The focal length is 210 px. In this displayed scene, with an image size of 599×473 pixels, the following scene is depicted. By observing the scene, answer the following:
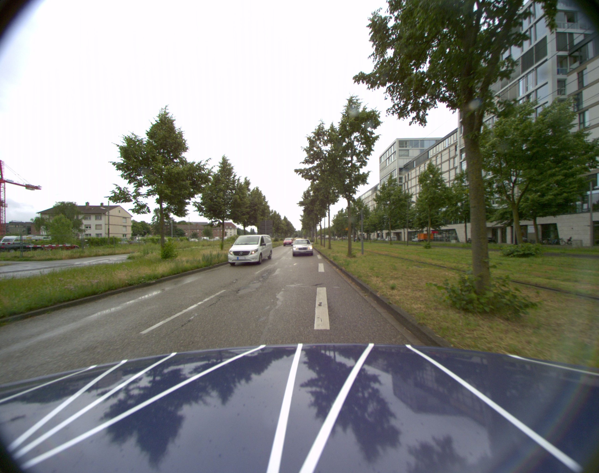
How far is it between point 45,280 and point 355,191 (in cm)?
1677

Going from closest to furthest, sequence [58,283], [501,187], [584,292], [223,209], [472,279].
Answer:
[472,279] → [584,292] → [58,283] → [501,187] → [223,209]

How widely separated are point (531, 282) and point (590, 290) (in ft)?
4.31

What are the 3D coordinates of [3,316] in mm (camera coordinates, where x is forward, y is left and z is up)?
(4185, 5920, -1547)

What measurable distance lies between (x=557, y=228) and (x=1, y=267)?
200ft

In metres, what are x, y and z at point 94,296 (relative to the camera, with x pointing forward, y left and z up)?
(5.79, 5.67, -1.60)

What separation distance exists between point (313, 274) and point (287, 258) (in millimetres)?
7535

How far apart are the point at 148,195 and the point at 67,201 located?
221 ft

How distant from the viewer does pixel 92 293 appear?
5813mm

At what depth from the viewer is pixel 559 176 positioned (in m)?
11.5

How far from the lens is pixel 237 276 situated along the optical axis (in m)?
9.65

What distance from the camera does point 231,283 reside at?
808 cm

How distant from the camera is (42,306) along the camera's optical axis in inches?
190

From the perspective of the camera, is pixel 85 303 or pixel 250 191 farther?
pixel 250 191

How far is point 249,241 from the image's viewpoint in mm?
14380

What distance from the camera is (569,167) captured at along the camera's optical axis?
11045 mm

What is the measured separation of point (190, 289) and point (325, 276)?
5410 millimetres

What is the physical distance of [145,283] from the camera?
7421 mm

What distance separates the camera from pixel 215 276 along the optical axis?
9.63 m

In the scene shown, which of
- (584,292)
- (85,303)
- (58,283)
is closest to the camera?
(85,303)

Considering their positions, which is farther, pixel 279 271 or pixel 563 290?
pixel 279 271

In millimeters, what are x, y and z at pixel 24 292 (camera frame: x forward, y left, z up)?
(5881, 7727, -1491)

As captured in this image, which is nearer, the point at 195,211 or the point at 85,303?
the point at 85,303
